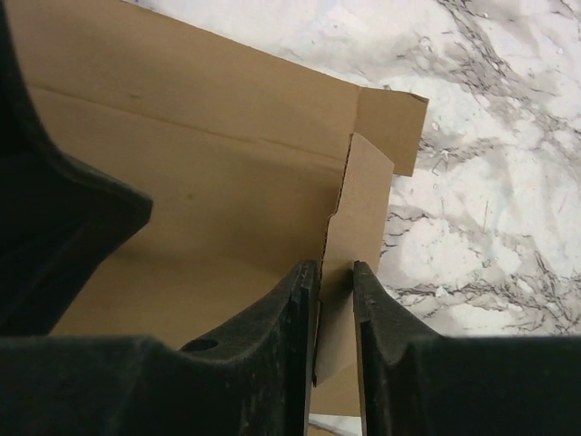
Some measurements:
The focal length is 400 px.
Operator: how far forward along the gripper's axis is the box @ x=261, y=147 relative to the finger tips
Robot: Roughly 0.082 m.
Operator: Left or right: where is the box @ x=261, y=147 relative to the jaws?
Robot: Left.
